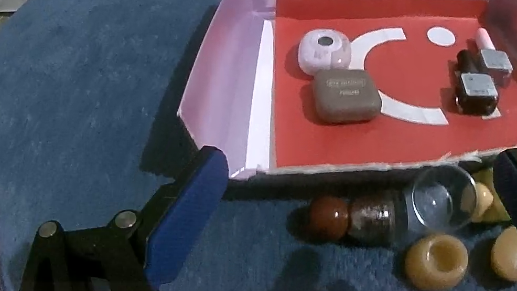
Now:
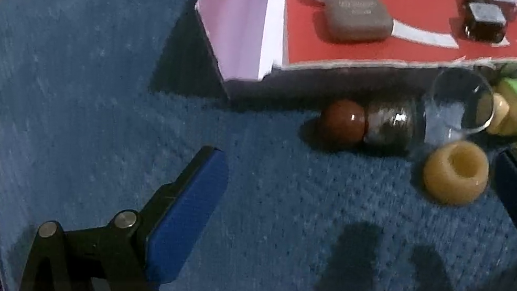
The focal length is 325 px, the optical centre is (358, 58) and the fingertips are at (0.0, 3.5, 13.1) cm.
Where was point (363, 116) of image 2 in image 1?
[346, 213]
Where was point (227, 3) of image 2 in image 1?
[214, 79]
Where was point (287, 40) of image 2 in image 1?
[274, 120]
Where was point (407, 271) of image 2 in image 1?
out of view
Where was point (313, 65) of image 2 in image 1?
[297, 170]
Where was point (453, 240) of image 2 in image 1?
out of view
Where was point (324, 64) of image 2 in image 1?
[308, 169]
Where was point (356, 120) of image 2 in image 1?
[339, 217]
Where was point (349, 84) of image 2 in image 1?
[334, 178]
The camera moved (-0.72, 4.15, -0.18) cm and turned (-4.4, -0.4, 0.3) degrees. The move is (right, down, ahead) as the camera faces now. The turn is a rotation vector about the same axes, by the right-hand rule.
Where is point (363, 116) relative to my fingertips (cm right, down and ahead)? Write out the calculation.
Match in image 1: (346, 213)
Lens distortion: too large to triangulate
Estimated depth ~ 17.0 cm
Right of the camera = (x - centre x) * depth / focal length = (363 - 358) * 17.0 / 325 = 0.3 cm
Down from the camera = (y - centre y) * depth / focal length = (116 - 58) * 17.0 / 325 = 3.0 cm
Offset = (right, down, depth) - fingertips = (0.3, 3.0, 17.0) - (0.0, 3.5, 13.1) = (0.3, -0.5, 3.9) cm
Between the fingers? no
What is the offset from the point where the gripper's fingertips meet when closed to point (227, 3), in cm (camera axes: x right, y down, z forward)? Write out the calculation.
Match in image 1: (214, 79)
Lens distortion: too large to triangulate
Estimated depth ~ 20.4 cm
Right of the camera ~ -8.8 cm
Down from the camera ~ -3.7 cm
Offset = (right, down, depth) - fingertips = (-8.8, -3.7, 20.4) - (0.0, 3.5, 13.1) = (-8.8, -7.2, 7.3) cm
Between the fingers? no
